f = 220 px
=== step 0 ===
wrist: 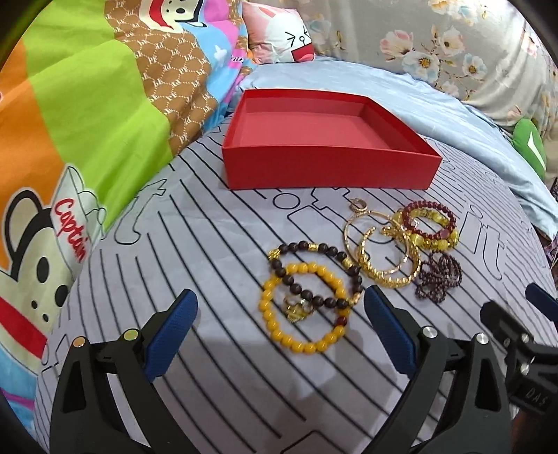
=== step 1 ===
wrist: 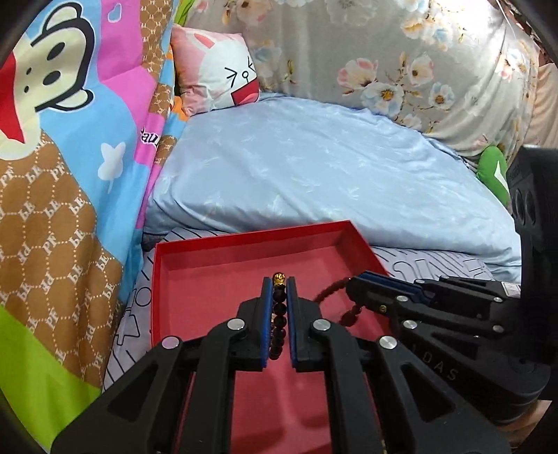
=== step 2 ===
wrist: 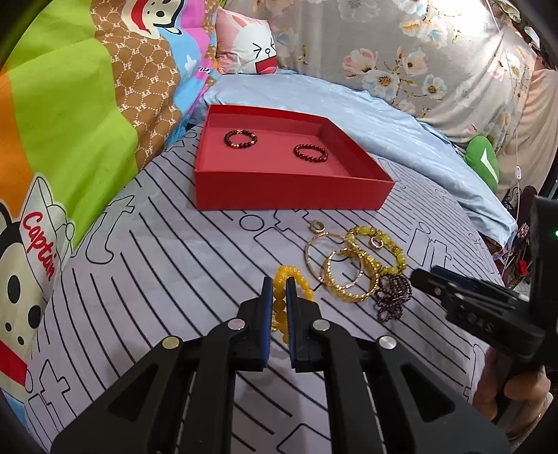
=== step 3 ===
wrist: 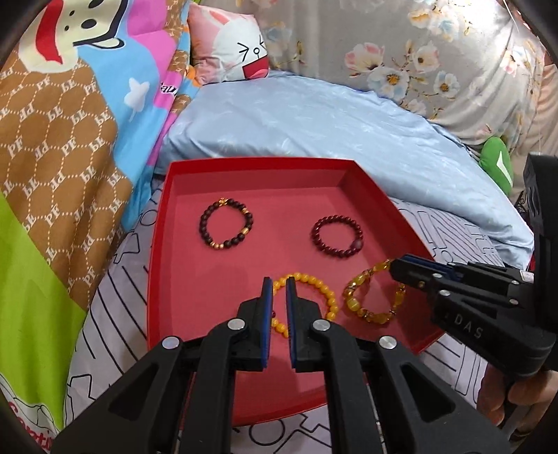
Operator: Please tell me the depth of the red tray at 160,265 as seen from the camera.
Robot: 5.8 in
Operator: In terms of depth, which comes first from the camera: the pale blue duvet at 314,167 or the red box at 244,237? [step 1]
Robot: the red box
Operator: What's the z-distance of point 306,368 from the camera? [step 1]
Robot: 2.5 in
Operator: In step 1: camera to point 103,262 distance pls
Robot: 6.8 in
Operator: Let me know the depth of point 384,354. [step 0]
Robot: 4.4 in
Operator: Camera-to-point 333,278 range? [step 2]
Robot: 7.5 in
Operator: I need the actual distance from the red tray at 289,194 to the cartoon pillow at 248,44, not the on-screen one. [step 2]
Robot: 32.8 in
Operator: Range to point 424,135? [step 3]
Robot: 25.1 in
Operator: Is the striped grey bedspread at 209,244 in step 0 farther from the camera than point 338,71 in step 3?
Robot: no
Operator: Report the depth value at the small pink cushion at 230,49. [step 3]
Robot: 20.1 in
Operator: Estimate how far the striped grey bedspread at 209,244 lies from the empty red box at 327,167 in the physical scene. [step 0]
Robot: 5.0 in
